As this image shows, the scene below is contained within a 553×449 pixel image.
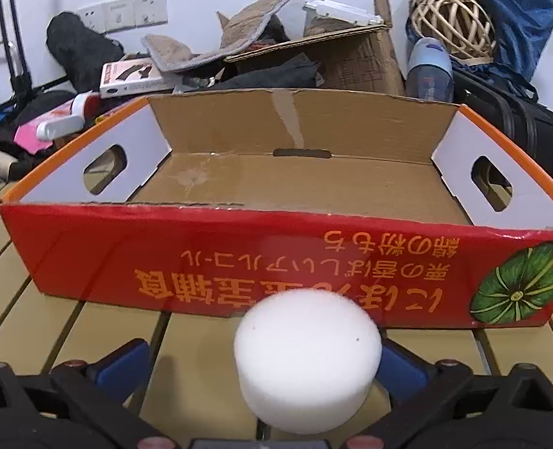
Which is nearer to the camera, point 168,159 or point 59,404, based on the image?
point 59,404

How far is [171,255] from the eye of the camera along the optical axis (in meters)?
0.160

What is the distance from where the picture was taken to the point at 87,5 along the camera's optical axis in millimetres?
725

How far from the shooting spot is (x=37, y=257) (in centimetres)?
17.5

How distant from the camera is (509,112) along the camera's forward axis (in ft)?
1.038

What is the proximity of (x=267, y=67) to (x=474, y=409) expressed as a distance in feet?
1.476

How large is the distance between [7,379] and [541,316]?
0.244 m

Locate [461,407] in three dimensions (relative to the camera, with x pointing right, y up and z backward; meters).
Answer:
(0.050, -0.048, -0.077)

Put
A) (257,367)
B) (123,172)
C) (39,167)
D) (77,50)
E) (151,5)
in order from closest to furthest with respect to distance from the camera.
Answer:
(257,367), (39,167), (123,172), (77,50), (151,5)

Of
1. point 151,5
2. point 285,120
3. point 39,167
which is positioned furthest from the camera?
point 151,5

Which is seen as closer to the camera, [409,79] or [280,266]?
[280,266]

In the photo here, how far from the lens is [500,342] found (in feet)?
0.538

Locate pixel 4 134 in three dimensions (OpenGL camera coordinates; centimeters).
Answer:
(-46.5, 16.7, -47.2)

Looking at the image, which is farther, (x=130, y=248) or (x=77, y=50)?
(x=77, y=50)

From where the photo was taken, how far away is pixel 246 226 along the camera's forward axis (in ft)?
0.480

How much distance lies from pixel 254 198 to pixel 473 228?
0.625 feet

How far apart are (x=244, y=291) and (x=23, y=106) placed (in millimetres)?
686

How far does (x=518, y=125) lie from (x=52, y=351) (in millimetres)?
458

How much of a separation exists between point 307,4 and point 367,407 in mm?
522

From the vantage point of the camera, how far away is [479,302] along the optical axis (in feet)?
0.519

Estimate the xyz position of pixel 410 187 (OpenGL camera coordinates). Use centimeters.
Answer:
(12.2, 3.5, -31.0)

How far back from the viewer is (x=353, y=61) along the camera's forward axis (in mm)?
459

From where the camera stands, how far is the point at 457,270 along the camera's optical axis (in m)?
0.147
